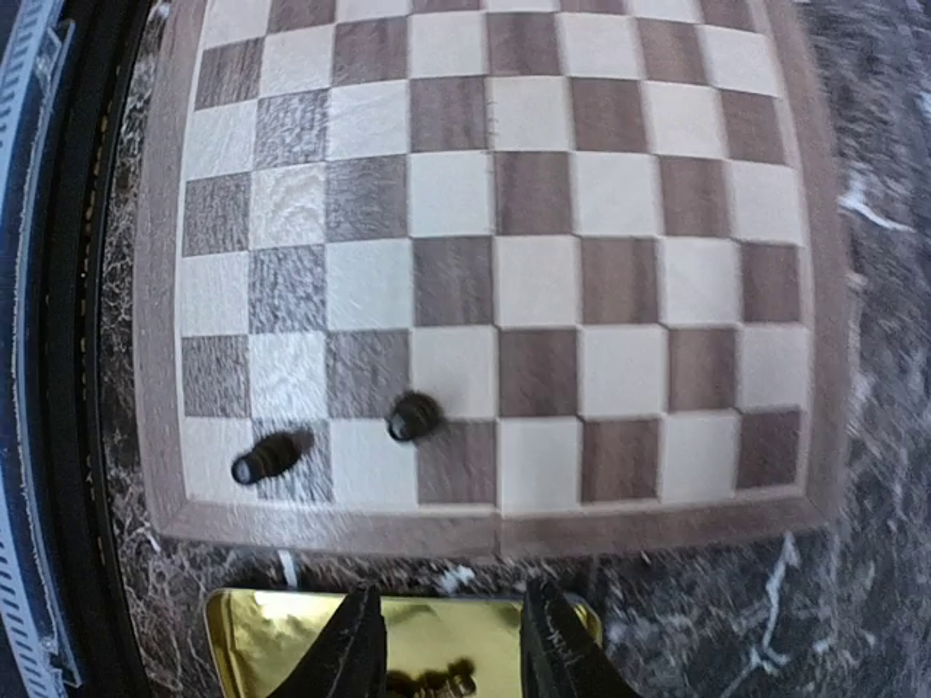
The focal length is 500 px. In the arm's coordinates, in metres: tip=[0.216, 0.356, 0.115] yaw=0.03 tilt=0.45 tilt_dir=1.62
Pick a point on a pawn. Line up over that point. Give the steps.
Pawn: at (277, 451)
Spot straight below the gripper: (456, 502)
Offset right in the image ≈ -0.060 m
Offset up in the image ≈ 0.019 m
Image right, in the arm's axes = (cos(yaw), sin(yaw)) = (cos(0.03), sin(0.03)) = (1.000, 0.030)
Image up, in the arm's axes = (-sin(yaw), cos(yaw)) = (-0.030, 1.000)
Move = offset right × image right + offset up × image up = -0.060 × (1.000, 0.030) + 0.019 × (-0.030, 1.000) = (-0.061, 0.017) m
New position = tip + move = (0.216, 0.356) + (-0.061, 0.017) = (0.155, 0.373) m
Length of the move = √((-0.061)² + 0.017²) = 0.063 m
Lined up before moving (within 0.02 m)? 0.063 ≥ 0.02, so no
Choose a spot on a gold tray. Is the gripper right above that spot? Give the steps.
Gold tray: at (259, 631)
Spot straight below the gripper: (456, 502)
Offset right in the image ≈ -0.091 m
Offset up in the image ≈ -0.078 m
Image right, in the arm's axes = (cos(yaw), sin(yaw)) = (cos(0.03), sin(0.03)) = (1.000, 0.030)
Image up, in the arm's axes = (-sin(yaw), cos(yaw)) = (-0.030, 1.000)
Move = offset right × image right + offset up × image up = -0.091 × (1.000, 0.030) + (-0.078) × (-0.030, 1.000) = (-0.089, -0.081) m
New position = tip + move = (0.216, 0.356) + (-0.089, -0.081) = (0.127, 0.275) m
Length of the move = √((-0.089)² + (-0.081)²) = 0.120 m
Lined up (within 0.02 m)? 0.120 ≥ 0.02, so no
